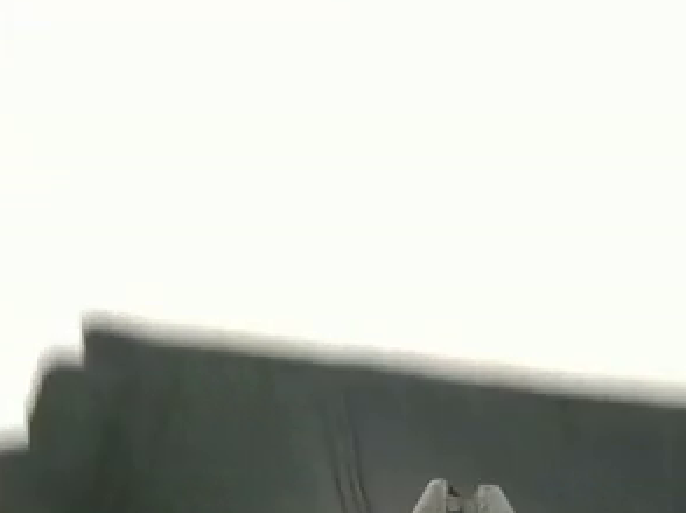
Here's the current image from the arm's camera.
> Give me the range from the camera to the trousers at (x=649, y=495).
about 32.6 cm
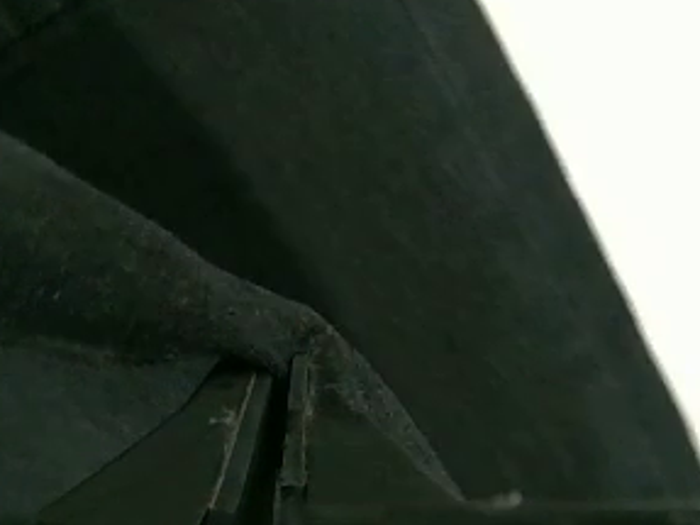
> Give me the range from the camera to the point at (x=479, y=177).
about 25.1 cm
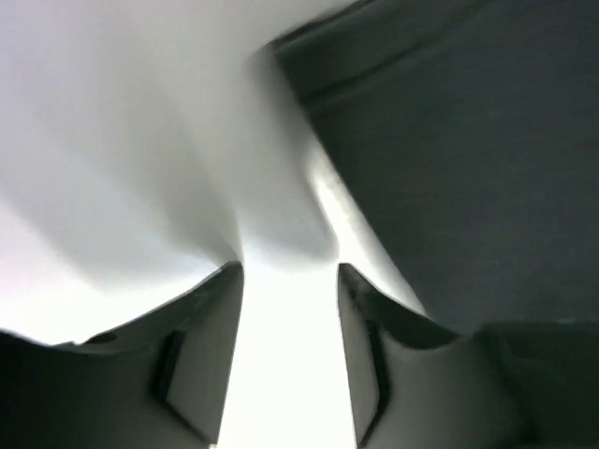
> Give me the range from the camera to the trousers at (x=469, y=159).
about 14.4 cm
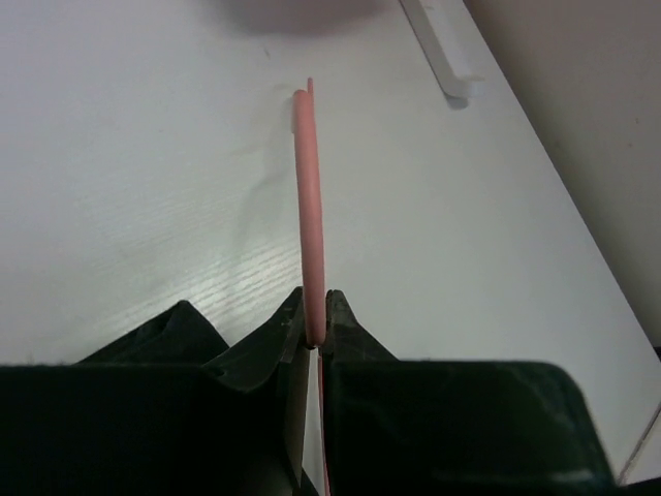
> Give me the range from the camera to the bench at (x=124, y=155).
about 24.1 cm
